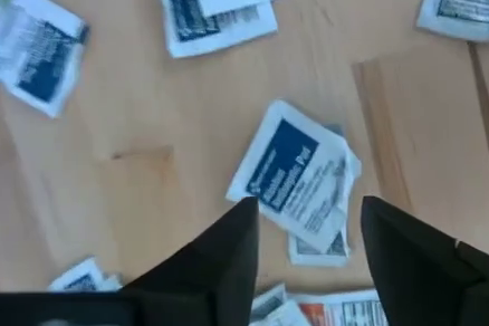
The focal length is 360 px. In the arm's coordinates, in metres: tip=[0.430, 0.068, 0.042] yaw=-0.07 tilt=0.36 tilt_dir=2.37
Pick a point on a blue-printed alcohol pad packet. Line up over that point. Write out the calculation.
Blue-printed alcohol pad packet: at (299, 168)
Going straight down, the gripper lands at: (343, 180)
Gap right in the picture ≈ -0.021 m
Gap up in the picture ≈ 0.007 m
Picture right, in the arm's axes = (cos(yaw), sin(yaw)) = (cos(-0.07), sin(-0.07)) = (0.998, -0.070)
Picture up, in the arm's axes = (-sin(yaw), cos(yaw)) = (0.070, 0.998)
Move = gap right × picture right + gap up × picture up = -0.021 × (0.998, -0.070) + 0.007 × (0.070, 0.998) = (-0.020, 0.008) m
Target = tip + move = (0.430, 0.068) + (-0.020, 0.008) = (0.410, 0.076) m
Distance to move = √((-0.020)² + 0.008²) = 0.022 m
Lined up to begin with (within 0.02 m)? 0.022 ≥ 0.02, so no
